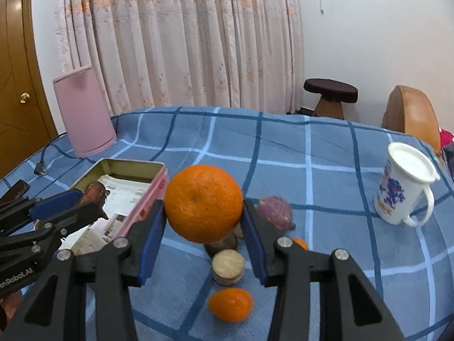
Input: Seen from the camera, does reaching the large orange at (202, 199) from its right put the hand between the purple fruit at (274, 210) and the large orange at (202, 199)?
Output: Yes
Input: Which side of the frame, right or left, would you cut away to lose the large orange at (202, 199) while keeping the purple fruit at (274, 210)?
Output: Left
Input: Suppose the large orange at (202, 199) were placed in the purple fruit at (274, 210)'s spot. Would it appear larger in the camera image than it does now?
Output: No
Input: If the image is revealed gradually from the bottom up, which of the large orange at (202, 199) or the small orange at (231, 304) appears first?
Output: The small orange
